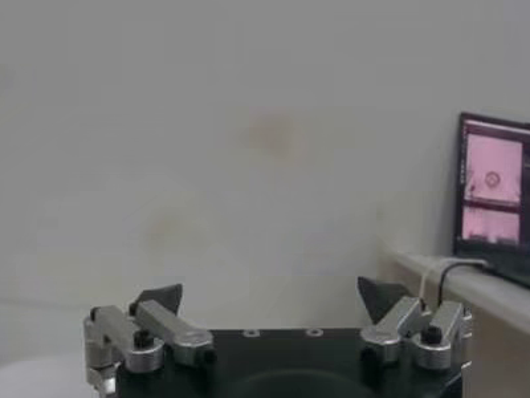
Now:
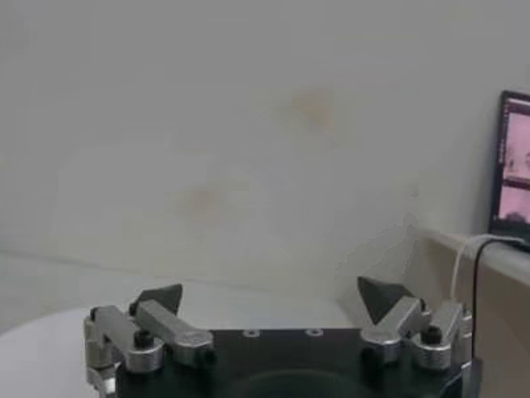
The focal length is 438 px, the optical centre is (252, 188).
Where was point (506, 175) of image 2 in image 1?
[468, 196]
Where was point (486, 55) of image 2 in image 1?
[443, 78]
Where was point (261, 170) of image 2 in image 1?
[225, 199]
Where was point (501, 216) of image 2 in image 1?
[464, 237]
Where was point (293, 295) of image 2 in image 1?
[261, 325]
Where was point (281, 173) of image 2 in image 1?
[245, 201]
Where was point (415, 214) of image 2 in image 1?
[381, 237]
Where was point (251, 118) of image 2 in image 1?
[212, 147]
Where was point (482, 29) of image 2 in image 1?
[438, 53]
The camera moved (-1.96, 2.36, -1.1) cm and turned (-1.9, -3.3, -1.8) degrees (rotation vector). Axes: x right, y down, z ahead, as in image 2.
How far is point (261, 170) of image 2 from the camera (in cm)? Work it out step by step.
Same point in image 1: (225, 199)
Lens distortion: small
Corrected for the turn = (225, 199) rotated by (1.9, 3.3, 1.8) degrees = (250, 184)
Parallax in y = 184 - 170 = 14 px
Pixels from centre = 184 - 188 = -4 px
Depth = (focal length * move down - pixels from centre * move ahead) / parallax = (438 * 2.36 - (-4) * (-1.1)) / 14 = (1033.68 - 4.4) / 14 = 1029.28 / 14 = 73.5 cm
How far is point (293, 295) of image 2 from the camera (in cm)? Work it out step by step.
Same point in image 1: (261, 325)
Lens distortion: small
Corrected for the turn = (261, 325) rotated by (1.9, 3.3, 1.8) degrees = (282, 310)
Parallax in y = 310 - 295 = 15 px
Pixels from centre = 310 - 188 = 122 px
Depth = (focal length * move down - pixels from centre * move ahead) / parallax = (438 * 2.36 - 122 * (-1.1)) / 15 = (1033.68 - (-134.2)) / 15 = 1167.88 / 15 = 77.9 cm
